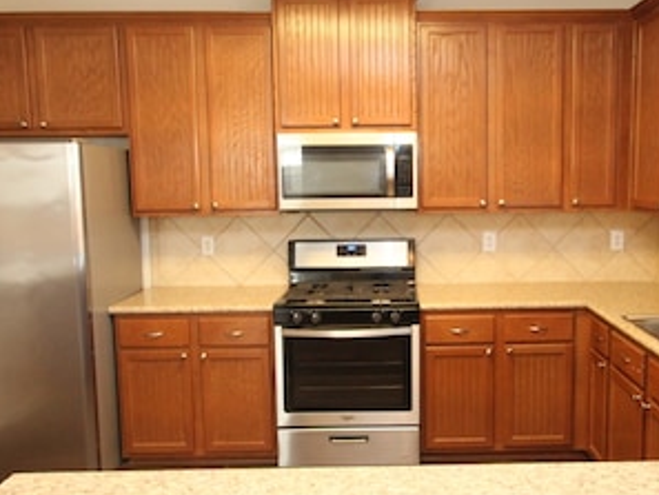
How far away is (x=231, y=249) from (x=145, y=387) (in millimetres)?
885

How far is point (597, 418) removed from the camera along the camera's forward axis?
2624 millimetres

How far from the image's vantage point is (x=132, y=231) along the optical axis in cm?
336

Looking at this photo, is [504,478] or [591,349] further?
[591,349]

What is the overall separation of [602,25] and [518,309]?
5.28ft

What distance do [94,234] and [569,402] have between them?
8.43ft

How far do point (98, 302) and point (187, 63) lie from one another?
4.34 ft

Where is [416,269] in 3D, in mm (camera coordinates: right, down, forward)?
(549, 130, 3283)

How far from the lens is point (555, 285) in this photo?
3124 millimetres

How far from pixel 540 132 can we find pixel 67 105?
8.42 ft

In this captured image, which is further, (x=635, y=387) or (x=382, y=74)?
(x=382, y=74)

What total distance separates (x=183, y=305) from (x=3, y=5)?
6.78ft

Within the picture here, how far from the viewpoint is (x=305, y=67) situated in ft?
9.69

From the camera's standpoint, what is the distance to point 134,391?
121 inches

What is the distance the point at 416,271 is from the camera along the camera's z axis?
10.8 ft

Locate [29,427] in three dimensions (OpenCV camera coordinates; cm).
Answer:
(-140, 86, 300)

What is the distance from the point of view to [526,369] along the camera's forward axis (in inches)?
110

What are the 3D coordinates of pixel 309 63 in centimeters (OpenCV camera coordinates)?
(-8, -98, 294)

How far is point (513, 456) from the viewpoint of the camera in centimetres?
289

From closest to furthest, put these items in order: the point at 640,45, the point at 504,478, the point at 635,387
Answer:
the point at 504,478 → the point at 635,387 → the point at 640,45

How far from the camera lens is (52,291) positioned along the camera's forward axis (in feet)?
9.52

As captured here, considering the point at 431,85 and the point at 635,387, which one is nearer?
the point at 635,387

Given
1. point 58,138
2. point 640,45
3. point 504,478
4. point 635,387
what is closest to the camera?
point 504,478
